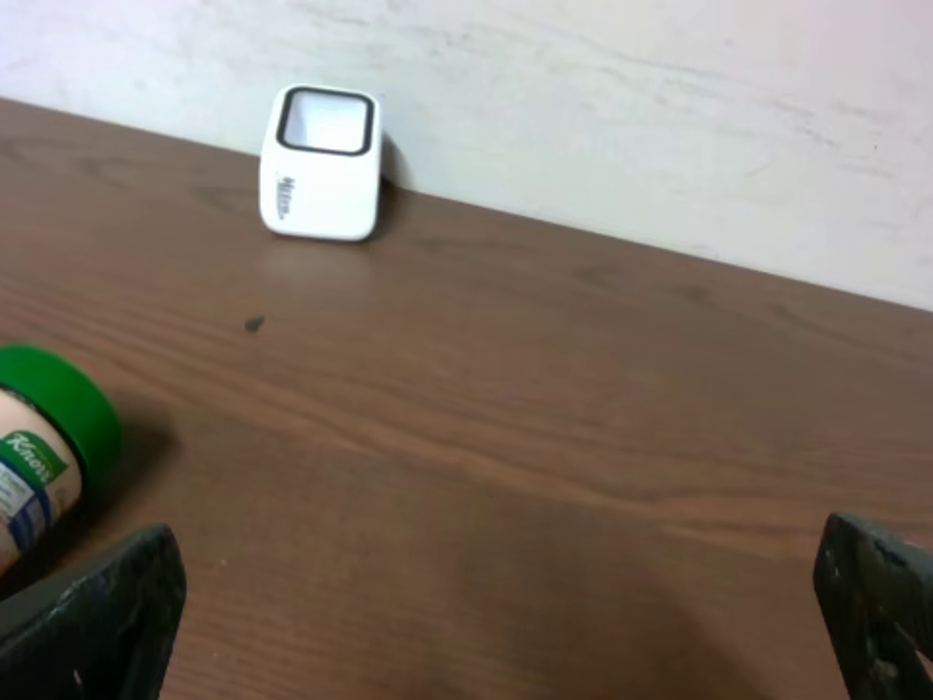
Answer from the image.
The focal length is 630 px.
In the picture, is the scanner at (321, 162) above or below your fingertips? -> above
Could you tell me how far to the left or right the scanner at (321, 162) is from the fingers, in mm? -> left 127 mm
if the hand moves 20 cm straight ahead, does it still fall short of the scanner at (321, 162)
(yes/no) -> yes
